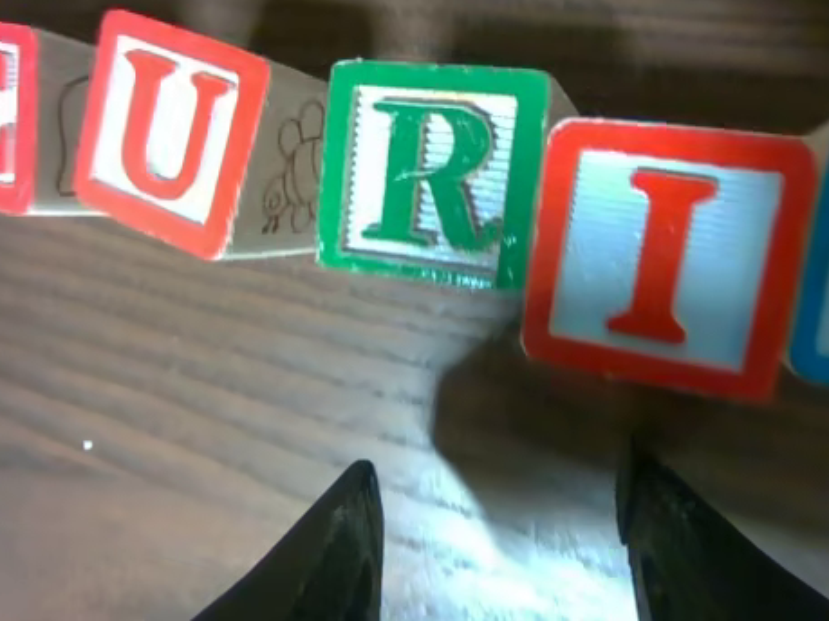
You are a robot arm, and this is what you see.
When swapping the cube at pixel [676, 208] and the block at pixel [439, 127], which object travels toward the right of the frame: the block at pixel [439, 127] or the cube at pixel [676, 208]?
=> the block
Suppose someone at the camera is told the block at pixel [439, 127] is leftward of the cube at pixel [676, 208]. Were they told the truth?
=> yes
